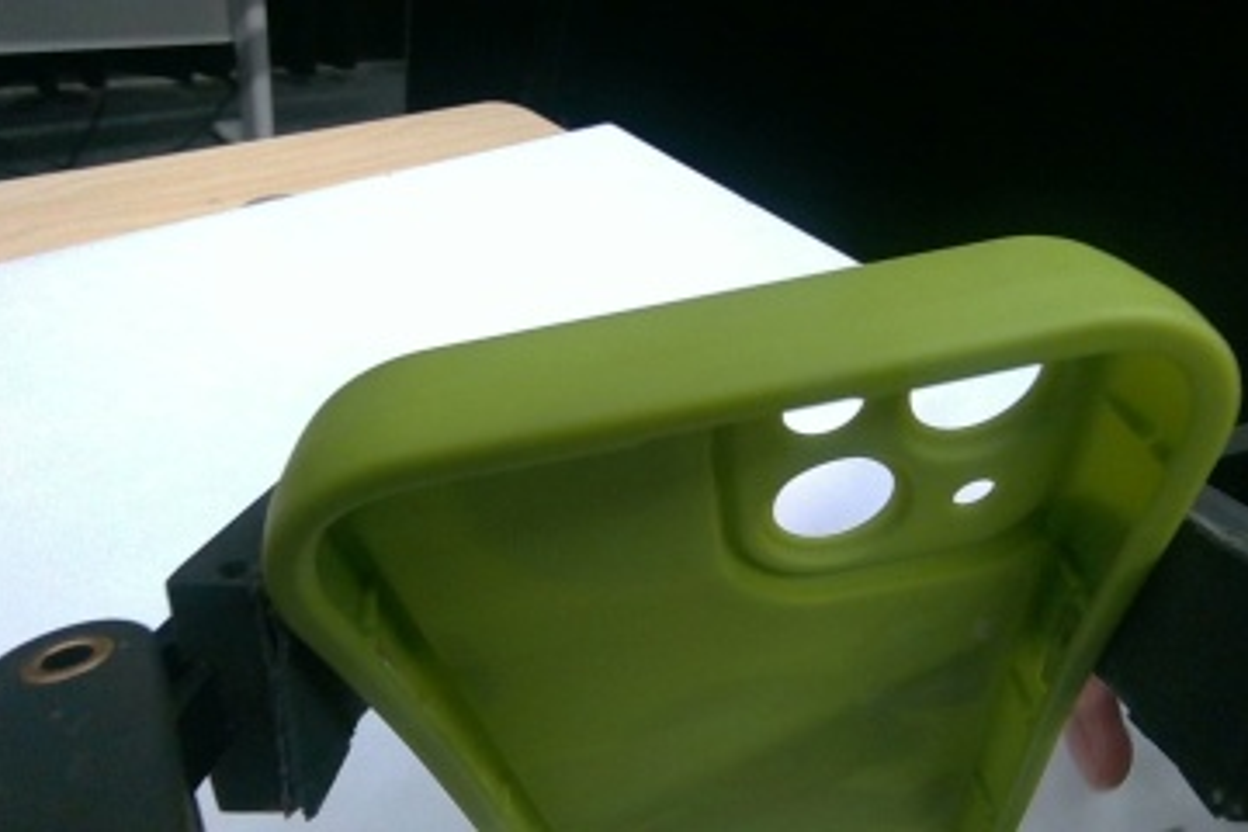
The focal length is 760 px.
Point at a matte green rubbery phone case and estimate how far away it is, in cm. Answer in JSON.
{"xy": [757, 573], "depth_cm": 8.2}
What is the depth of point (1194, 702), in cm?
7.3
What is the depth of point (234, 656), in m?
0.07
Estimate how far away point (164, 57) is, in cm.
184.8
